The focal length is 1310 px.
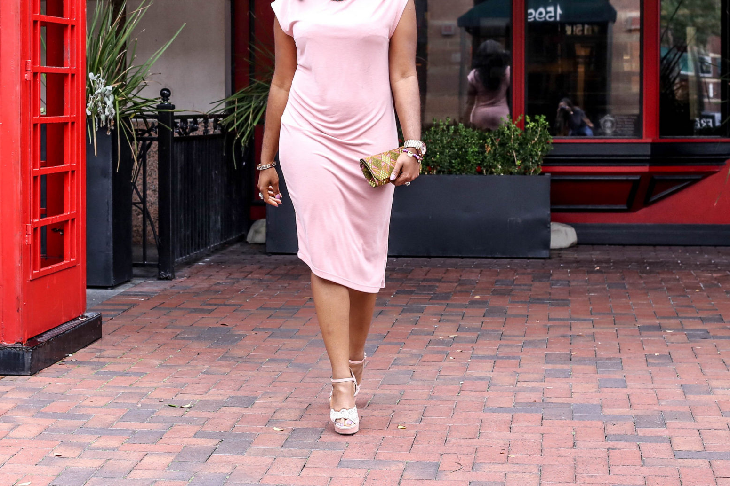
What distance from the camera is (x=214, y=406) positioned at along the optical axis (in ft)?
17.0

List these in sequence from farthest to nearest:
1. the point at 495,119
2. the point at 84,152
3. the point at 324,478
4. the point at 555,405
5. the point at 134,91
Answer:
1. the point at 495,119
2. the point at 134,91
3. the point at 84,152
4. the point at 555,405
5. the point at 324,478

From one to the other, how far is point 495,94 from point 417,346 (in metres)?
4.50

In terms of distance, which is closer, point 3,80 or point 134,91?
point 3,80

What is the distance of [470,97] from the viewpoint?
10590mm

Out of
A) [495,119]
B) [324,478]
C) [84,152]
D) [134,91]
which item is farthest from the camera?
[495,119]

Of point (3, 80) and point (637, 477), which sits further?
point (3, 80)

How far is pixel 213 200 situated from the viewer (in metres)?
9.84

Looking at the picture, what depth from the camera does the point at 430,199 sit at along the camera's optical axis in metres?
9.75

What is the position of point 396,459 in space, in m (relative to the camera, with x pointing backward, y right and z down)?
(-4.50, 0.10, 0.73)

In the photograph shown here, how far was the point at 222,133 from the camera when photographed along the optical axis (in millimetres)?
10003

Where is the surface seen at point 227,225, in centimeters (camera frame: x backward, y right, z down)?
(-1023, -108, -14)

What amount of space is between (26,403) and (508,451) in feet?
6.30

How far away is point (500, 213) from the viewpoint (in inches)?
384

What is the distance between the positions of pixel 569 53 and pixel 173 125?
3.56m

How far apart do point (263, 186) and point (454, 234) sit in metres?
4.89

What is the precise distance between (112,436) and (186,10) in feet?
21.2

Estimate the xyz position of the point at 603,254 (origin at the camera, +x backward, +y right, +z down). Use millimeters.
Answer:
(-10145, 1811, 85)

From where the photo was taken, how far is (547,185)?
9.68 meters

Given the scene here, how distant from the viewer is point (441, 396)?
5.42 meters

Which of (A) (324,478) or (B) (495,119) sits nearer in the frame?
(A) (324,478)

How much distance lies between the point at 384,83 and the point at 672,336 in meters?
2.70

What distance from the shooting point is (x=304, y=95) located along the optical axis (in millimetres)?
4729
